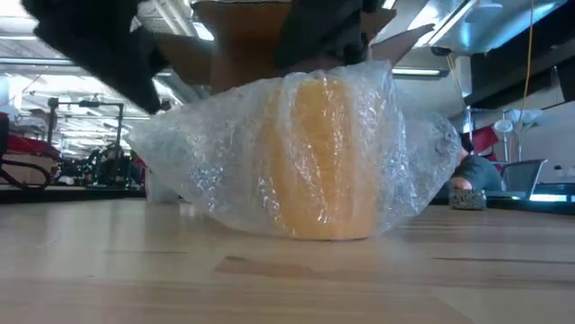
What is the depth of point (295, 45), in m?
0.216
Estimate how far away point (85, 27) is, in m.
0.201
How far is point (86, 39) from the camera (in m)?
0.209
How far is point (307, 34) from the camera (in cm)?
21.3
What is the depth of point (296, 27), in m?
0.217
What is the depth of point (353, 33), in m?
0.238
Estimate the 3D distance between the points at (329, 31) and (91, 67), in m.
0.172
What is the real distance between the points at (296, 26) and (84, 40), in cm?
15.1
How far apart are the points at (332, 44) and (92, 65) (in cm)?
17.8
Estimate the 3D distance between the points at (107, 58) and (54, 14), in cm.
3.7
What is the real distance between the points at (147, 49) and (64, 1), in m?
0.065
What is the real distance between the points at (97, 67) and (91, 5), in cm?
3.9
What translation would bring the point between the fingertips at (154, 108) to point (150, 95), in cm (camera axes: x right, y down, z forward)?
-0.1, -0.8, -0.5
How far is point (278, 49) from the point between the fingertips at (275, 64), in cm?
1.1
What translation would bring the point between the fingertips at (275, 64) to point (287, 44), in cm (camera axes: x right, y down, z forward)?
1.0, -1.2, -0.7
